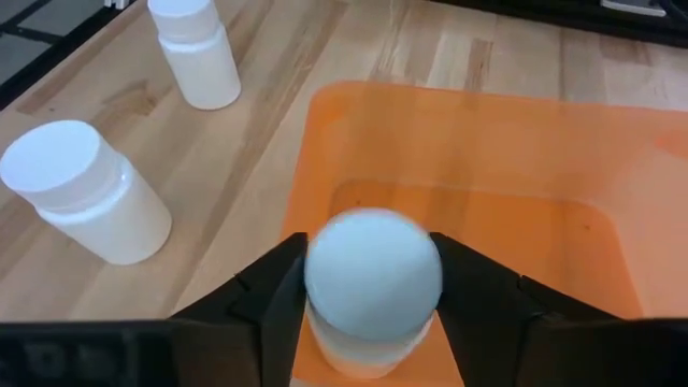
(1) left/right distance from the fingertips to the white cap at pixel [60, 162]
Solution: Lining my fingers up with the white cap at pixel [60, 162] takes a sideways move of 119mm to the left.
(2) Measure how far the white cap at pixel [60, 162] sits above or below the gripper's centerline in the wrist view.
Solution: In the gripper's frame, the white cap at pixel [60, 162] sits relative to its pointing line, up or down, at 19mm up.
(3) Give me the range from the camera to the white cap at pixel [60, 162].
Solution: The distance between the lens and the white cap at pixel [60, 162] is 134mm.
